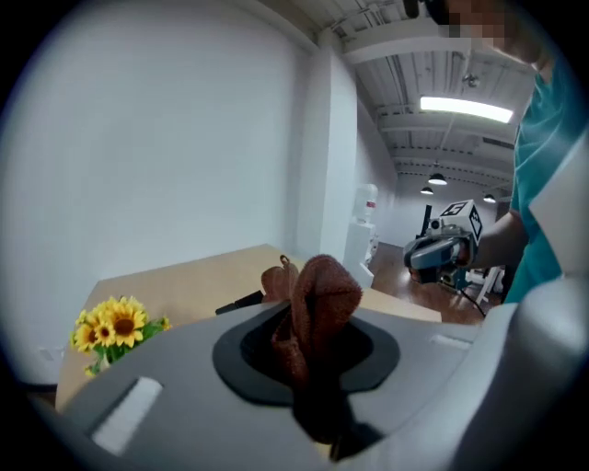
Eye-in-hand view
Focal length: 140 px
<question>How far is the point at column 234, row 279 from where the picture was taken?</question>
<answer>Approximately 50.9 centimeters.</answer>
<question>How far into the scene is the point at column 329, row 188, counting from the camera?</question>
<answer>Approximately 94.0 centimeters.</answer>
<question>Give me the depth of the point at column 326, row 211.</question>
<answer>Approximately 96.5 centimeters.</answer>
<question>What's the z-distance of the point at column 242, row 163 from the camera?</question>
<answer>Approximately 69.1 centimeters.</answer>
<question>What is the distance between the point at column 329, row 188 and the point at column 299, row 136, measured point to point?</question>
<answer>Approximately 45.5 centimeters.</answer>
